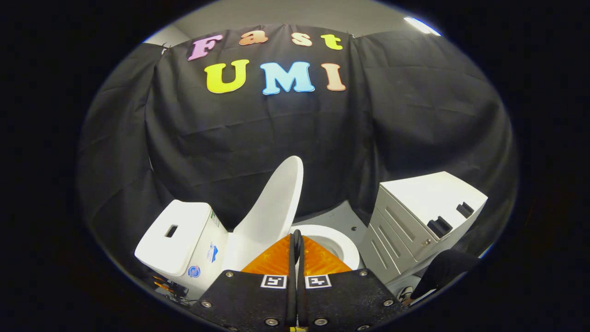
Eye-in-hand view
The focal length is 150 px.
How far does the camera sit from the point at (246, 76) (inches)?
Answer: 31.6
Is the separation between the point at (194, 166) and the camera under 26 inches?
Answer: no
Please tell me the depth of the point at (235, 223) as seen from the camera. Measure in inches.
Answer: 45.2
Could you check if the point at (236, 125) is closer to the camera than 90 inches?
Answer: yes
